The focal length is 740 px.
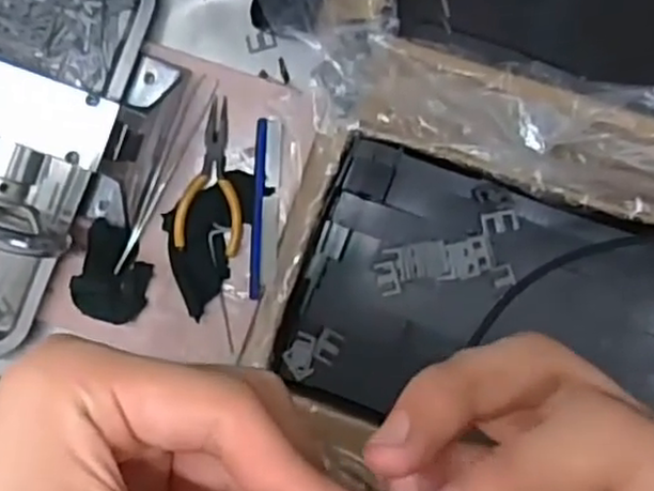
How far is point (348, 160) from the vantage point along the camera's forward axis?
0.548 metres

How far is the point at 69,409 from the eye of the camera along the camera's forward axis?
172mm

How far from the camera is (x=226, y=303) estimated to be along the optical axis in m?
0.605

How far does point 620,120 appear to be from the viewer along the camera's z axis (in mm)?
534

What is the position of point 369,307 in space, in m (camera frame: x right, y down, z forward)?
(0.029, 0.045, 0.559)

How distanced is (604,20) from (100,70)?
40.3 cm

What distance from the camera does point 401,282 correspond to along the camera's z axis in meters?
0.549

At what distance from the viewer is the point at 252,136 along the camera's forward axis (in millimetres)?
593

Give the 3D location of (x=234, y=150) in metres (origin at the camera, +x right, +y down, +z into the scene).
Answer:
(-0.077, -0.078, 0.594)

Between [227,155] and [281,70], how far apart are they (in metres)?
0.084

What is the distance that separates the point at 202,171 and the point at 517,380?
437mm

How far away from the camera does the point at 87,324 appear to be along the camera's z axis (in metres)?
0.602

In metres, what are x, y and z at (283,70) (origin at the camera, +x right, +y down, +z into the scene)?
(-0.038, -0.145, 0.604)

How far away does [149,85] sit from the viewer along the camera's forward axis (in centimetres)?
58.8

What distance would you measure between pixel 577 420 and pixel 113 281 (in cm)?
47.5

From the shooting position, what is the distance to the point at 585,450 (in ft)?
0.563

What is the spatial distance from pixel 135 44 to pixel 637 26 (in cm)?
39.4

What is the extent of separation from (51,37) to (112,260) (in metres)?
0.189
